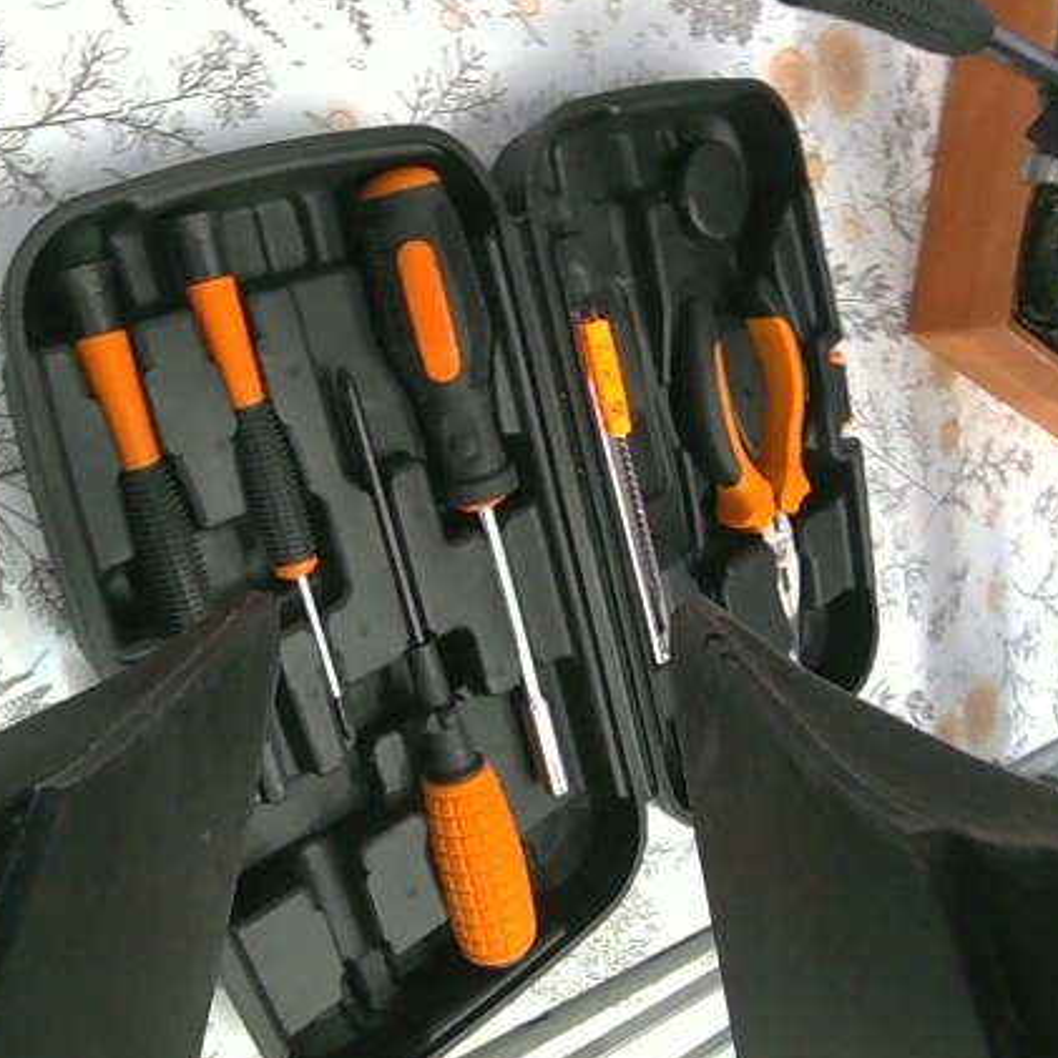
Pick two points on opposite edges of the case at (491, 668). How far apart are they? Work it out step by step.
True size ≈ 25.2 cm
Opposite edges: (374, 132), (555, 957)
Apparent size = √((555 - 374)² + (957 - 132)²) = 845 px
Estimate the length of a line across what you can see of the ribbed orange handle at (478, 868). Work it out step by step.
True size ≈ 2.6 cm
Opposite edges: (437, 879), (522, 858)
Apparent size = √((522 - 437)² + (879 - 858)²) = 88 px
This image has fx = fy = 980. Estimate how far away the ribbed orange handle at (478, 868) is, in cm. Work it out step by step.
Depth = focal length · true size / apparent size = 980 · 2.6 / 88 = 29.0 cm
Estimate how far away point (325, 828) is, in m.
0.278
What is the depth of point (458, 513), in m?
0.291
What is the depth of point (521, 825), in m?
0.321
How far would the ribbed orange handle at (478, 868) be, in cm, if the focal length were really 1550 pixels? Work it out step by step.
Depth = focal length · true size / apparent size = 1550 · 2.6 / 88 = 45.8 cm
